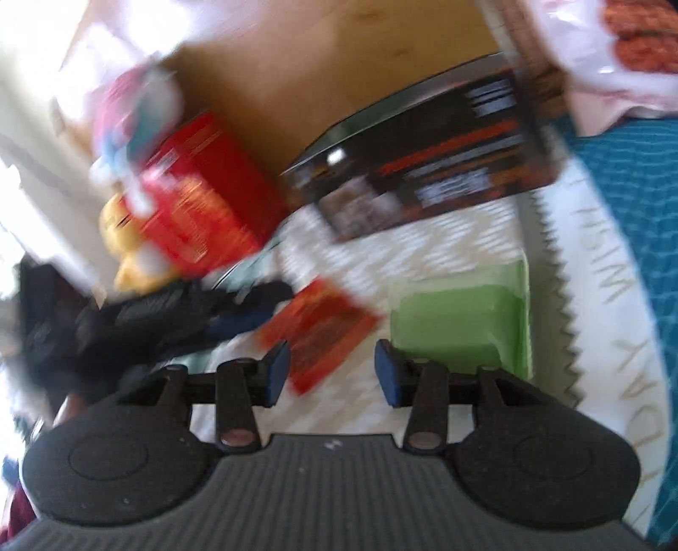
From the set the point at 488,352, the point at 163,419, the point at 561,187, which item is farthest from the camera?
the point at 561,187

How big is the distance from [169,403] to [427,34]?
36.4 centimetres

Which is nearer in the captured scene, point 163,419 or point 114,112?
point 163,419

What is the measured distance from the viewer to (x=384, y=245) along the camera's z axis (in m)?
0.24

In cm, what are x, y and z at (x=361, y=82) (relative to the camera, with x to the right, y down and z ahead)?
(3.5, -21.9, 31.7)

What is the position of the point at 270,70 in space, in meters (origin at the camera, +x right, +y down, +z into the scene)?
(-0.075, -0.247, 0.326)

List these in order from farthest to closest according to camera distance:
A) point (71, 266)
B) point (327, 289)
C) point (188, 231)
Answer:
point (71, 266), point (188, 231), point (327, 289)

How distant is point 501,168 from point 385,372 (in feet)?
0.54

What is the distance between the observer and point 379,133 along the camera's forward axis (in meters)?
0.20

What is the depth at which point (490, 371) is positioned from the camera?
80 mm

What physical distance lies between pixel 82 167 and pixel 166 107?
0.48 metres

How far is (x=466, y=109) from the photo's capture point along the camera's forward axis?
167 millimetres

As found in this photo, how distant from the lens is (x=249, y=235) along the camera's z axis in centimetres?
40.6

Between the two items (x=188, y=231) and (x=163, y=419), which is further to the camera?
(x=188, y=231)

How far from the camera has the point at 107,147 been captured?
0.31 metres

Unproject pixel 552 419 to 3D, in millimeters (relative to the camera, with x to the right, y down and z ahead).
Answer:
(51, 34, 53)

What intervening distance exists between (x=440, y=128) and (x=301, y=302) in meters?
0.16

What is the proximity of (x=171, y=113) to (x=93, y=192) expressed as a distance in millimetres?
514

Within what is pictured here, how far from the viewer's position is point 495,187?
196 mm

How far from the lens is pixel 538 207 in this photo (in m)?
0.16

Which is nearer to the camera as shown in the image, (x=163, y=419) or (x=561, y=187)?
(x=163, y=419)

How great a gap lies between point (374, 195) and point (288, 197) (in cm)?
25.0

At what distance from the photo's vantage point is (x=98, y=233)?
665 millimetres
